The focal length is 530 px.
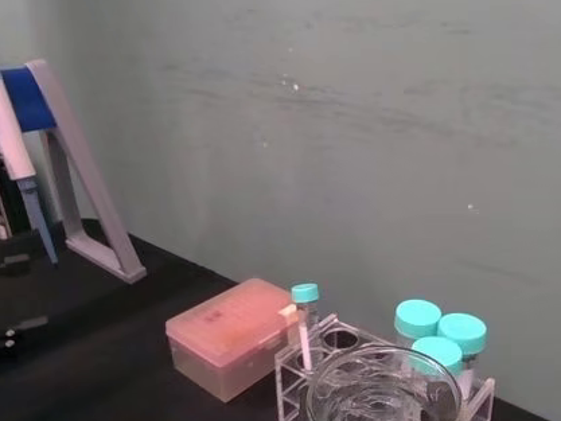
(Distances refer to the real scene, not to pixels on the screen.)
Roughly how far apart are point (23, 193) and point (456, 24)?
553mm

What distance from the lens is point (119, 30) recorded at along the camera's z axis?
1192 millimetres

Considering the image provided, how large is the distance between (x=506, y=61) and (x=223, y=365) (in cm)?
48.9

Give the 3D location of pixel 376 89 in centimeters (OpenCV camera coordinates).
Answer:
(14.3, -18.0, 78.1)

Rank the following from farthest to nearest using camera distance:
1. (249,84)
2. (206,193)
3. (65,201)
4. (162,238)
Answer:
(162,238) > (206,193) > (249,84) > (65,201)

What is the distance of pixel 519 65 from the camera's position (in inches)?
24.57

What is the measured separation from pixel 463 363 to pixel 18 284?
1.913ft

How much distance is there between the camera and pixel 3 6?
5.039 ft

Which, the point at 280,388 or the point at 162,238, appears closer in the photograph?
the point at 280,388

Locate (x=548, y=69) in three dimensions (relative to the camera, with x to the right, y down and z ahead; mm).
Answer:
(320, -169, 602)

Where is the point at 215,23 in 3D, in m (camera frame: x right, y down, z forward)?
(-0.114, -0.337, 0.974)

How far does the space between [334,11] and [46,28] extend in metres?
0.931

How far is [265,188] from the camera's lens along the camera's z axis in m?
1.029

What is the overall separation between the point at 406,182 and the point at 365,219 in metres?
0.113

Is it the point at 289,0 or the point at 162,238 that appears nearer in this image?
the point at 289,0

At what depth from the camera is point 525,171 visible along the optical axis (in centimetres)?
66.0

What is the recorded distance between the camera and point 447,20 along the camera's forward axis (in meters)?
0.671

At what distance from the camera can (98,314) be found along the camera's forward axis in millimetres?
639

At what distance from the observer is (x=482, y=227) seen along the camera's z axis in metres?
0.730

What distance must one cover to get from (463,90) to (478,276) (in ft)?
0.897

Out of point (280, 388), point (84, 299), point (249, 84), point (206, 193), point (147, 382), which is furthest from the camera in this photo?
point (206, 193)

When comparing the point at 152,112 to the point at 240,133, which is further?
the point at 152,112

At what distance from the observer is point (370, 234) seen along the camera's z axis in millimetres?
881
